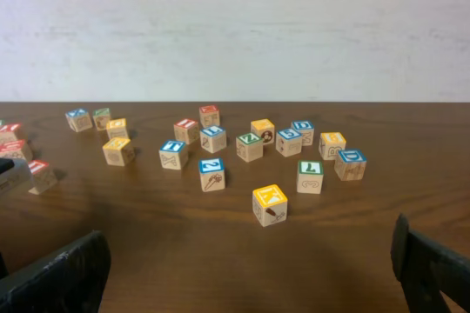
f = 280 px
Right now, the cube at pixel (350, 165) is twelve inches from the gripper tips.
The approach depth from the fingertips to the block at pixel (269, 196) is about eight inches.
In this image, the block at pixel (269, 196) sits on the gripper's right.
